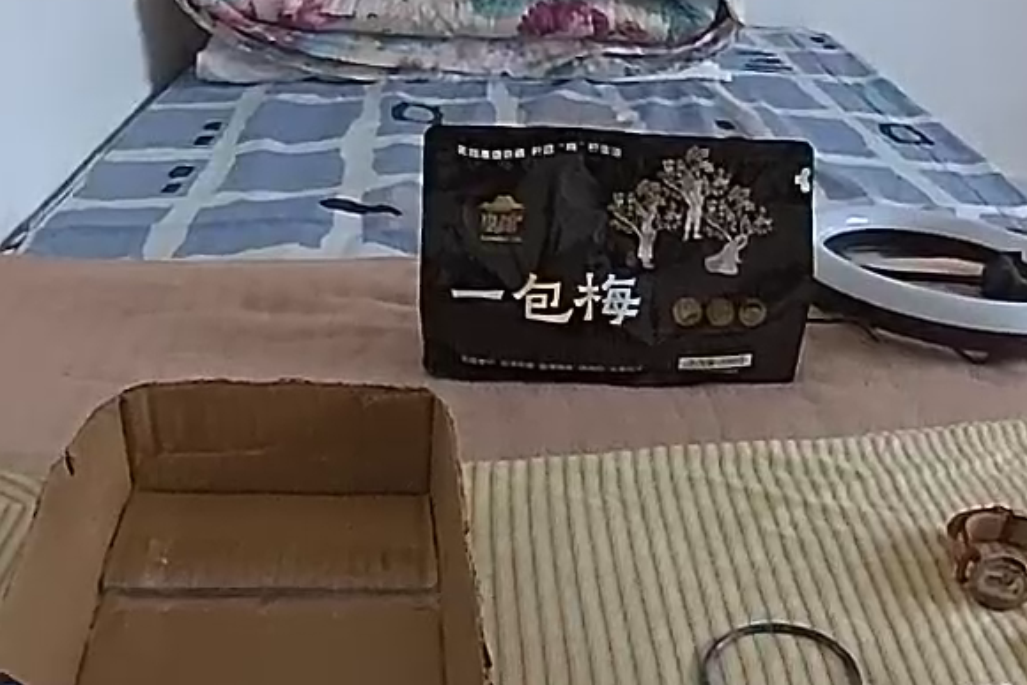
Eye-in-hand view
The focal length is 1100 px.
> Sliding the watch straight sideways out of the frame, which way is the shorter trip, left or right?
Right
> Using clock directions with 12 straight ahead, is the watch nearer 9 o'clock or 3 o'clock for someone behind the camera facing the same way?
3 o'clock
